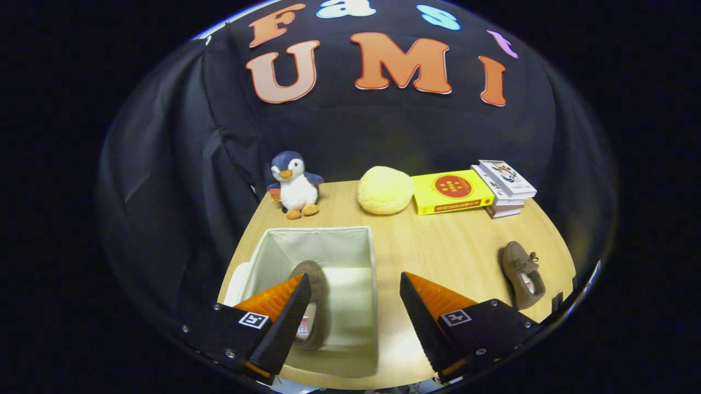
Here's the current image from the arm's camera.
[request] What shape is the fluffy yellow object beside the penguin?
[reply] It is roughly round, like a ball.
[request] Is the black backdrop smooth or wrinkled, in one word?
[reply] Wrinkled
[request] For pixel 453,263 and pixel 352,322, whose distance to the camera is larger?
[reply] pixel 453,263
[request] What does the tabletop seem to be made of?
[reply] Light wood
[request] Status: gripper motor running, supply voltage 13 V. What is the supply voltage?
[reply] 13 V
